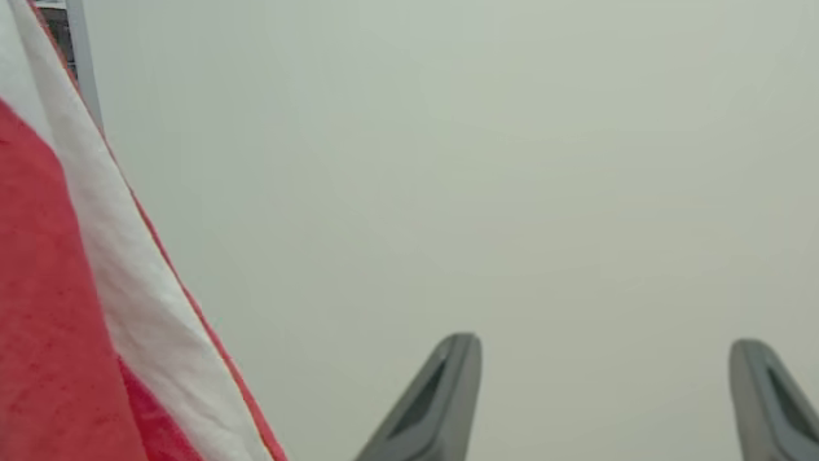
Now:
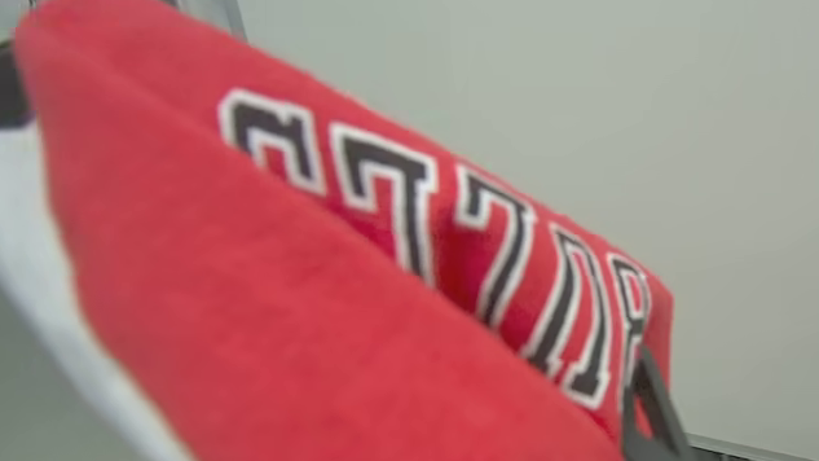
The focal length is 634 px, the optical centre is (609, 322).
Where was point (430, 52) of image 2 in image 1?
[321, 243]
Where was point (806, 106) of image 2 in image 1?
[666, 280]
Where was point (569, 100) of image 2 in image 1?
[459, 282]
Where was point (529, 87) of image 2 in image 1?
[421, 272]
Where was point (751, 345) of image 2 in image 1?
out of view
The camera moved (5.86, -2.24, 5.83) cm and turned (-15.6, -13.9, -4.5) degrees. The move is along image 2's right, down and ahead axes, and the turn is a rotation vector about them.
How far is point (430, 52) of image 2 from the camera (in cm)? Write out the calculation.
Same point in image 1: (321, 243)
Lens distortion: small
With the camera's turn undone = (321, 243) rotated by (15.6, 13.9, 4.5) degrees = (491, 53)
Parallax in x = 491 - 430 = 61 px
Pixels from centre = 491 - 609 = -118 px
Depth = (focal length * move right - pixels from centre * move ahead) / parallax = (634 * 5.86 - (-118) * 5.83) / 61 = (3715.24 - (-687.94)) / 61 = 4403.18 / 61 = 72.2 cm
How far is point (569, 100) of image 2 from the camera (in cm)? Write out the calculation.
Same point in image 1: (459, 282)
Lens distortion: small
With the camera's turn undone = (459, 282) rotated by (15.6, 13.9, 4.5) degrees = (623, 98)
Parallax in x = 623 - 569 = 54 px
Pixels from centre = 623 - 609 = 14 px
Depth = (focal length * move right - pixels from centre * move ahead) / parallax = (634 * 5.86 - 14 * 5.83) / 54 = (3715.24 - 81.62) / 54 = 3633.62 / 54 = 67.3 cm
